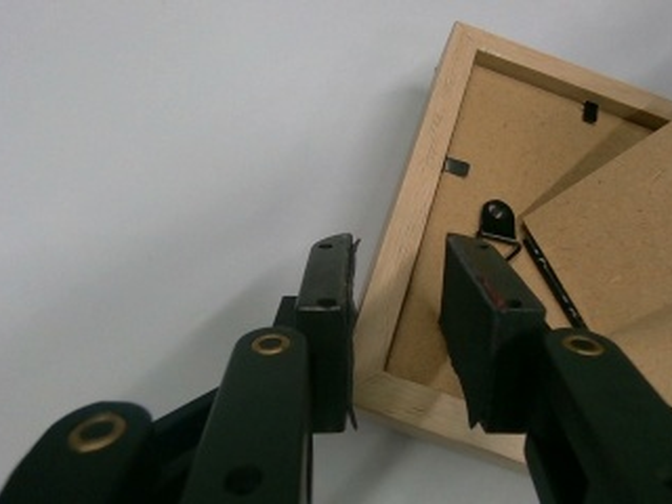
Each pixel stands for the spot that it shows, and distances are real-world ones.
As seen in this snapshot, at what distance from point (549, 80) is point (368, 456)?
0.118 m

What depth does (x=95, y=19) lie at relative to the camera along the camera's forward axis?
0.165m

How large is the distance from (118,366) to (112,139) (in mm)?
72

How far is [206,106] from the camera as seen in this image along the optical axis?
15.6cm

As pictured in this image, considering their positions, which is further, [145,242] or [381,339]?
[145,242]

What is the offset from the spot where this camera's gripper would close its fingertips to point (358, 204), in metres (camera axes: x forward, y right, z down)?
(0.036, -0.007, -0.023)

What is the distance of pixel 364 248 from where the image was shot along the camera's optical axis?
0.471 feet

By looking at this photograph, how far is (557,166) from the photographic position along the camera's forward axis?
0.393ft

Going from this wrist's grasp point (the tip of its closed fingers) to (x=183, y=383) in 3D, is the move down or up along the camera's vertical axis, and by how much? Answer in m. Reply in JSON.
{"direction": "down", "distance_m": 0.027}

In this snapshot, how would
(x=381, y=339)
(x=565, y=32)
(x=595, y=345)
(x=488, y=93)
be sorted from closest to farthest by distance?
(x=595, y=345) → (x=381, y=339) → (x=488, y=93) → (x=565, y=32)

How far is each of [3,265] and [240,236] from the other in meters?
0.064

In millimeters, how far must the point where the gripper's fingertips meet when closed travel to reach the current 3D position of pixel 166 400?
66

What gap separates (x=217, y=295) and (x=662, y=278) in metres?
0.112

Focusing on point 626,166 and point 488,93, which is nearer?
point 626,166

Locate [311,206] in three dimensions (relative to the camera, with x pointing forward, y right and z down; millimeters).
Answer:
(147, -8, -14)

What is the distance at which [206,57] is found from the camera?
16.4cm

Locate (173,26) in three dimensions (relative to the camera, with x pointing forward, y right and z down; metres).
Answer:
(0.168, -0.059, -0.082)

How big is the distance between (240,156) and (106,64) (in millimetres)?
58

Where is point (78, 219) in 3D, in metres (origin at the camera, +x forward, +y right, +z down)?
(0.135, -0.075, -0.009)

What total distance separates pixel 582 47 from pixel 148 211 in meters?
0.187

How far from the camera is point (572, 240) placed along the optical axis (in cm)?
10.6

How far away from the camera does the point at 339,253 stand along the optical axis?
9.1cm

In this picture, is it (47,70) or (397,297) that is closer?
(397,297)

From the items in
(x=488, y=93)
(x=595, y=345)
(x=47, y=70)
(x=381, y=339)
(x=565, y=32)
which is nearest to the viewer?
(x=595, y=345)

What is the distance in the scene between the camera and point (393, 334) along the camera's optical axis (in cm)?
9.7

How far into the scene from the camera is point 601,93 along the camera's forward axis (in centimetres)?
12.9

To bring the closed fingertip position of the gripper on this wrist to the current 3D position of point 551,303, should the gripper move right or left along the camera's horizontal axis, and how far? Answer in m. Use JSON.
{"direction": "right", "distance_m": 0.036}
